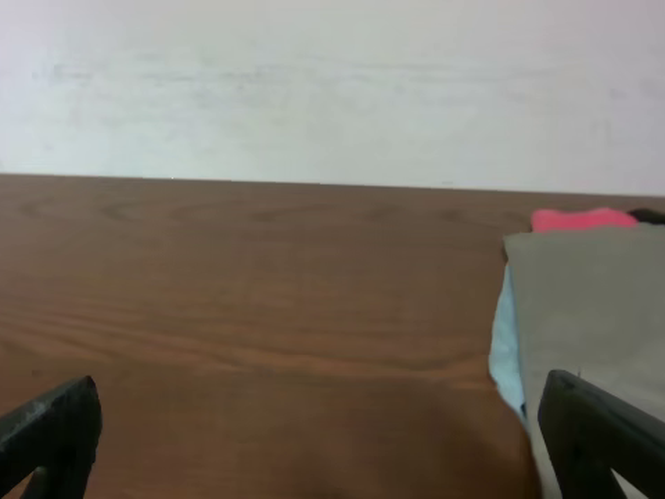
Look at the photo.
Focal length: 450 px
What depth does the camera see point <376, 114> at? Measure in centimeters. Approx. 56.8 centimeters
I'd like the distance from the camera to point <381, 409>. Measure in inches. Approx. 11.8 inches
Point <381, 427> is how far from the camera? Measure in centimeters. Approx. 28.7 centimeters
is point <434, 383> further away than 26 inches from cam Nope
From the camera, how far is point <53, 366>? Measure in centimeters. Approx. 32.6 centimeters
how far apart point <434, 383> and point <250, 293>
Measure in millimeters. Approx. 179 millimeters
